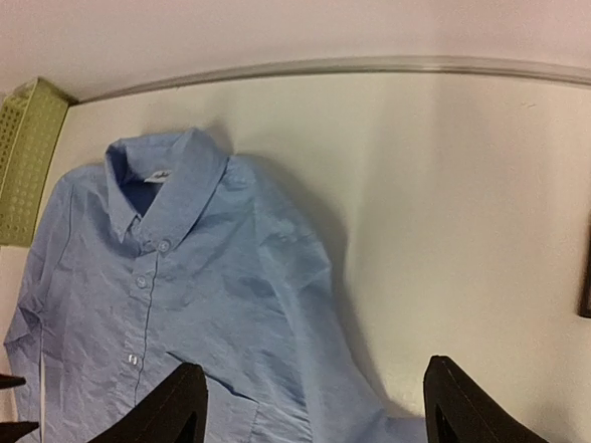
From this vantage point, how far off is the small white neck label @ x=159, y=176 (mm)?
Approximately 342mm.
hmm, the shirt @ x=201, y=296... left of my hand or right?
Left, judging by the image.
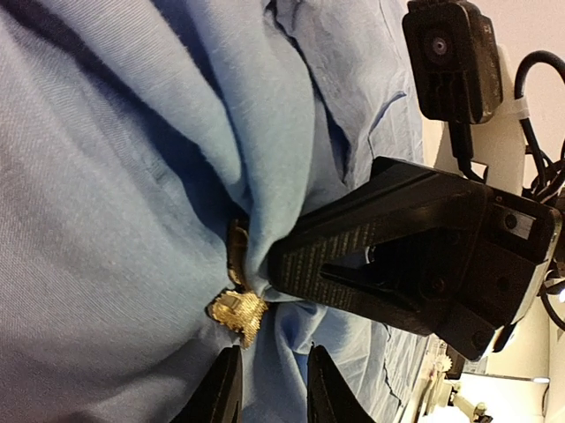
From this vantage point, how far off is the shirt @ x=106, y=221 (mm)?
Approximately 63mm.
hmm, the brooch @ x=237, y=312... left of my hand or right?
Left, judging by the image.
